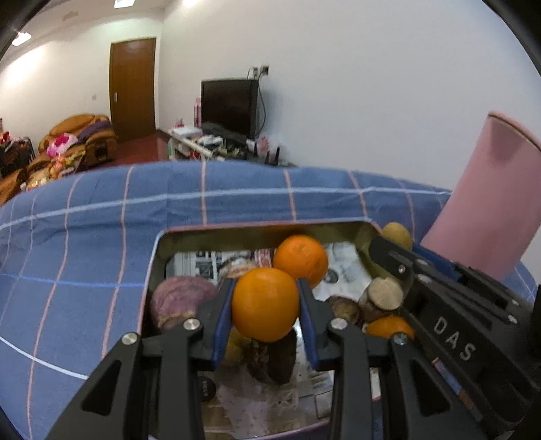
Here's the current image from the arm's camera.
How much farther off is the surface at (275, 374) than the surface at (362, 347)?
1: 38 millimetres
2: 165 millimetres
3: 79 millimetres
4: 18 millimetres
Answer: 1: 38 millimetres
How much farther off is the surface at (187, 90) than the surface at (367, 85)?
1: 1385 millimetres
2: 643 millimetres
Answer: 1: 1385 millimetres
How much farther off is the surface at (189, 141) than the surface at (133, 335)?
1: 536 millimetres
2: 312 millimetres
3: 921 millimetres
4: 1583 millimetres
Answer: 4: 1583 millimetres
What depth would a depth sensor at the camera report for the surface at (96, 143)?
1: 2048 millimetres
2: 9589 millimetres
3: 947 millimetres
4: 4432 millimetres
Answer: 1: 2048 millimetres
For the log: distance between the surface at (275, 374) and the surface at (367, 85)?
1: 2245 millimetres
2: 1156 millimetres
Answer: 2: 1156 millimetres
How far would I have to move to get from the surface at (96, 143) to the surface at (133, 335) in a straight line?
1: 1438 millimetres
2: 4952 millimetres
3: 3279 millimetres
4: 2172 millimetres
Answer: 3: 3279 millimetres
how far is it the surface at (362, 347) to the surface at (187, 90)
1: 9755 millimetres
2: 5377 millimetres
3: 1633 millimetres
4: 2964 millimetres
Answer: 4: 2964 millimetres
